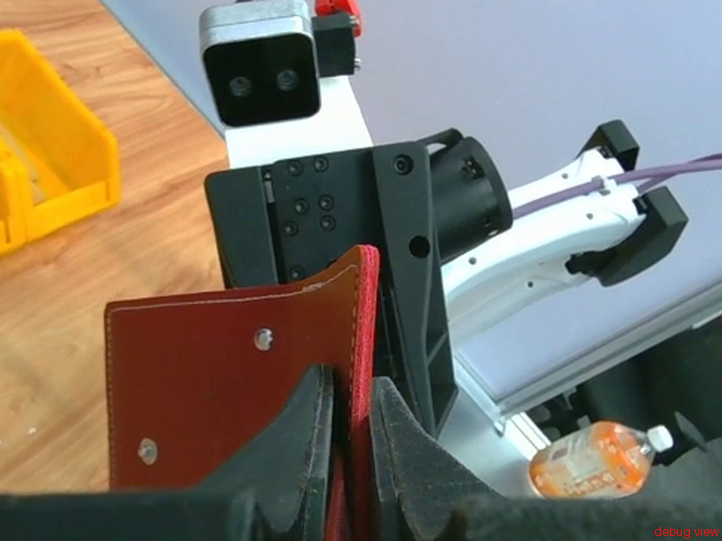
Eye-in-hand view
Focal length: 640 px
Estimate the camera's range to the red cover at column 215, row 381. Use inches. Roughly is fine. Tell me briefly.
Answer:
The red cover at column 215, row 381 sits about 6 in away.
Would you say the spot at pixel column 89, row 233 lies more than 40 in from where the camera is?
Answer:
no
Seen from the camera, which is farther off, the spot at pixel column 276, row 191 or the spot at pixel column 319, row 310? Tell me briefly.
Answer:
That's the spot at pixel column 276, row 191.
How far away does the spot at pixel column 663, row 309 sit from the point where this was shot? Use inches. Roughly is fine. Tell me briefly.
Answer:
Around 34 in.
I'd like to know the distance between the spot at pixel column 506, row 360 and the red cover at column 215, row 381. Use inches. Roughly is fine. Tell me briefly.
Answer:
About 34 in apart.
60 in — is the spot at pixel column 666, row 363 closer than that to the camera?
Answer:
no
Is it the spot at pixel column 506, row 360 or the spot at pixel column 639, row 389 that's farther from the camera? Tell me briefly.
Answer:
Farther: the spot at pixel column 639, row 389
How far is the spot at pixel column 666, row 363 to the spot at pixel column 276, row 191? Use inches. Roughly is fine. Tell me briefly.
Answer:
I get 106 in.
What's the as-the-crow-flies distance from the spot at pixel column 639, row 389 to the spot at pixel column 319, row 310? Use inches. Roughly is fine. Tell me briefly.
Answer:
That's roughly 106 in.
